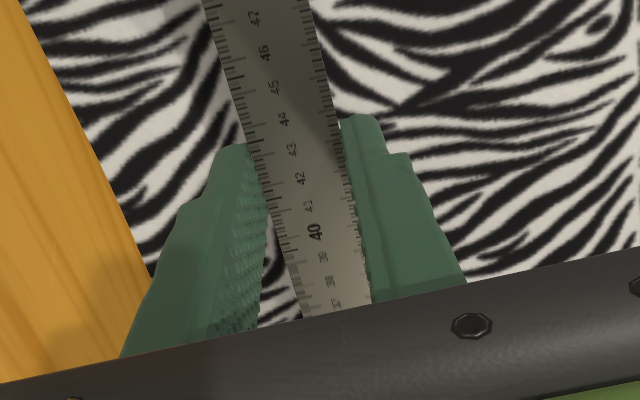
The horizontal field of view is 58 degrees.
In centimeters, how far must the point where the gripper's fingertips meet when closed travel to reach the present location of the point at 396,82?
6.1

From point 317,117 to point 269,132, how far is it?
0.59 inches

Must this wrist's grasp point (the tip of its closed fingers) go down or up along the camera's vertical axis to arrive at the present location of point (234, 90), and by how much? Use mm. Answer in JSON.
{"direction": "up", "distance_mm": 20}

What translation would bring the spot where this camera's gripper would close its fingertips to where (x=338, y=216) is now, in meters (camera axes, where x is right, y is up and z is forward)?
(0.011, -0.017, 0.003)

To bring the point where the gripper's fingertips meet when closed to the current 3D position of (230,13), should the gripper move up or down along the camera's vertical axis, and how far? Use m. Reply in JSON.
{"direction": "up", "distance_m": 0.039}

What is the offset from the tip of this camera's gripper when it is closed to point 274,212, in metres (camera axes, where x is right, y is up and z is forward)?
(-0.009, -0.015, 0.002)

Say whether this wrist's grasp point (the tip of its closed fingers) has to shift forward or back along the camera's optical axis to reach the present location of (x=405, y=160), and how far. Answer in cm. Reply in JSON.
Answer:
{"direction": "back", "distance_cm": 4.6}

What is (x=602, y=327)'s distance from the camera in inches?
2.48

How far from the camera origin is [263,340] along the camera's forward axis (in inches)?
2.94

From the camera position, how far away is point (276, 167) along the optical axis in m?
0.180

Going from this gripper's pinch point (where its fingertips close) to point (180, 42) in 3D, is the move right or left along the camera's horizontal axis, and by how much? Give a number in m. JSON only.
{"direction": "left", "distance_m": 0.046}

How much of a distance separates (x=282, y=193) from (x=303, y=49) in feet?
0.150

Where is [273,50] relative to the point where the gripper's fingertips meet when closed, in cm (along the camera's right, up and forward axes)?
(-0.8, 3.1, -2.2)

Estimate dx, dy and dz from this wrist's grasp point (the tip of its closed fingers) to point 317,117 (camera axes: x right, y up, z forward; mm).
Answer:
(5, 13, -13)

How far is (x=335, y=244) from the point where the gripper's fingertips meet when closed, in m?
0.029

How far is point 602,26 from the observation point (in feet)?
0.711

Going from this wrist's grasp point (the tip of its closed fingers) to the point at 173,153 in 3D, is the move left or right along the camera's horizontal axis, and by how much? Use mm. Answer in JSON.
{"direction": "left", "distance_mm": 53}

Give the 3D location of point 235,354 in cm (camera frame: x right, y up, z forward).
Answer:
(-1.1, -1.9, 7.4)

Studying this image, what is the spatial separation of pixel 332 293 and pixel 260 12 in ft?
0.316

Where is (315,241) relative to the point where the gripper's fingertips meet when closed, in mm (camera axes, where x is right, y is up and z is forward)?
(4, -25, 7)
